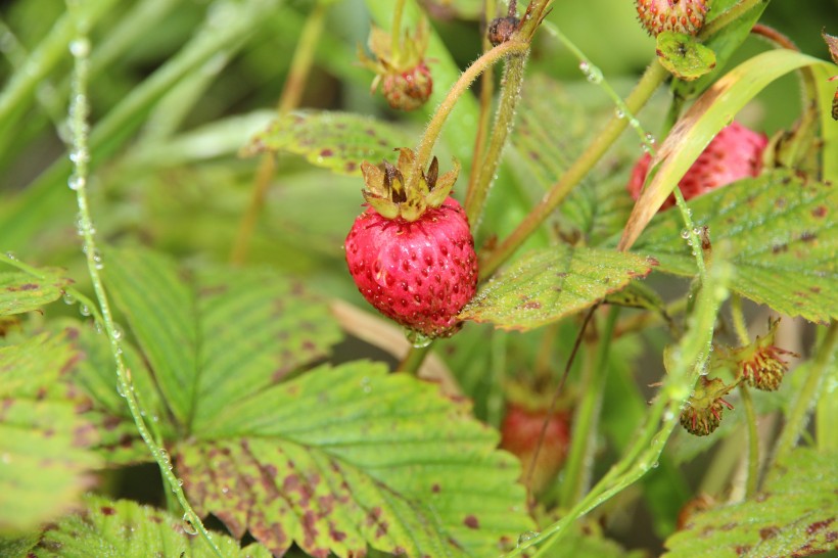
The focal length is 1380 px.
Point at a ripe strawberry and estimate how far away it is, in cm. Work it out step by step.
Pixel: (413, 247)
Opposite edges: (403, 149), (433, 335)
Span in the image = sqrt((433 - 403)**2 + (335 - 149)**2) = 188 px
Actual span ~ 1.8 cm
Distance from the camera = focal length * actual span / span in the image = 1380 * 1.8 / 188 = 13.2 cm
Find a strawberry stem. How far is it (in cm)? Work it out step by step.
Pixel: (575, 172)
Opposite edges: (481, 278), (663, 70)
Span in the image = sqrt((663 - 481)**2 + (278 - 70)**2) = 276 px
Actual span ~ 2.9 cm
Distance from the camera = focal length * actual span / span in the image = 1380 * 2.9 / 276 = 14.5 cm
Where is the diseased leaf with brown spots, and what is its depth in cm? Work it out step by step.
Pixel: (356, 469)
Opposite edges: (175, 451), (521, 487)
Span in the image = sqrt((521 - 175)**2 + (487 - 451)**2) = 348 px
Actual span ~ 3.9 cm
Distance from the camera = focal length * actual span / span in the image = 1380 * 3.9 / 348 = 15.5 cm
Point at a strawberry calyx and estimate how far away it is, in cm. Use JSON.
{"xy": [397, 190], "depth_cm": 13.4}
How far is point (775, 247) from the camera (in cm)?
14.9
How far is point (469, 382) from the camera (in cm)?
20.4
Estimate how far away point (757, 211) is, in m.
0.151
